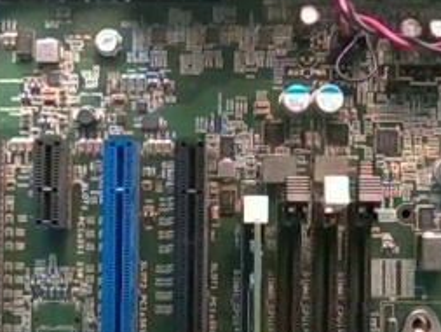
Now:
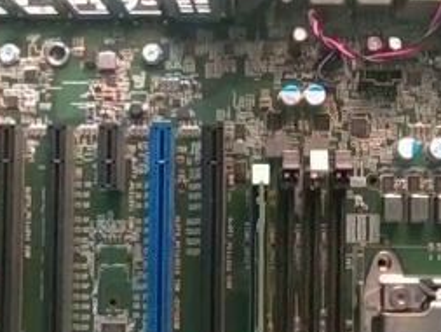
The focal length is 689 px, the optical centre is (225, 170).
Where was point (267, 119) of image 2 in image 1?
[264, 131]
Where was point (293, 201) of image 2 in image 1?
[300, 242]
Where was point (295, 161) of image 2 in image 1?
[303, 190]
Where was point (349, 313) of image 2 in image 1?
out of view
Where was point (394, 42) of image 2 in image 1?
[438, 27]
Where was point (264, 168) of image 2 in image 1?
[261, 201]
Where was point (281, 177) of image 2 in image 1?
[284, 210]
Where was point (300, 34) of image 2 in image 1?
[309, 15]
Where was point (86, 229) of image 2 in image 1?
[20, 279]
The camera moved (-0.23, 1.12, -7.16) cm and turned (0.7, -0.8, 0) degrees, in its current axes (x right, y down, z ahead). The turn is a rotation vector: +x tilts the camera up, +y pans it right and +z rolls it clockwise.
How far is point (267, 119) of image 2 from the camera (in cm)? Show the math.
Same point in image 1: (264, 131)
Lens distortion: small
With the camera's turn undone = (264, 131) rotated by (-0.7, 0.8, 0) degrees = (274, 139)
Shift in y = 139 - 119 = 20 px
Pixels from centre = 139 - 170 = -31 px
Depth = (focal length · move down - pixels from centre · move ahead) / shift = (689 · 1.12 - (-31) · (-7.16)) / 20 = (771.68 - 221.96) / 20 = 549.72 / 20 = 27.5 cm
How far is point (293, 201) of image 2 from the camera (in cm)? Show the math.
Same point in image 1: (300, 242)
Lens distortion: small
With the camera's turn undone = (300, 242) rotated by (-0.7, 0.8, 0) degrees = (310, 251)
Shift in y = 251 - 201 = 50 px
Pixels from centre = 251 - 170 = 81 px
Depth = (focal length · move down - pixels from centre · move ahead) / shift = (689 · 1.12 - 81 · (-7.16)) / 50 = (771.68 - (-579.96)) / 50 = 1351.64 / 50 = 27.0 cm
